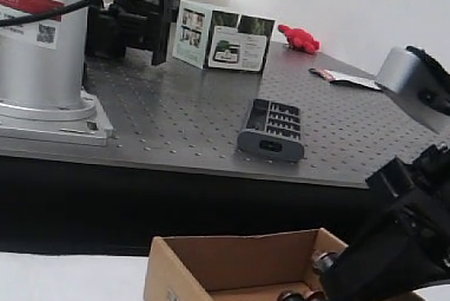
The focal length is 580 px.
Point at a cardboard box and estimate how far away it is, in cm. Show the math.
Pixel: (214, 37)
Edges: (177, 29), (267, 51)
Size in pixels = sqrt((267 - 177)^2 + (51 - 29)^2) = 93 px
Actual size: about 15.9 cm
Depth = focal length * actual size / size in pixels = 580 * 15.9 / 93 = 99.2 cm
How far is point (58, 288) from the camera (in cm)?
38.5
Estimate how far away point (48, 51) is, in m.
0.479
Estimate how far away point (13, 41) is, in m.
0.468
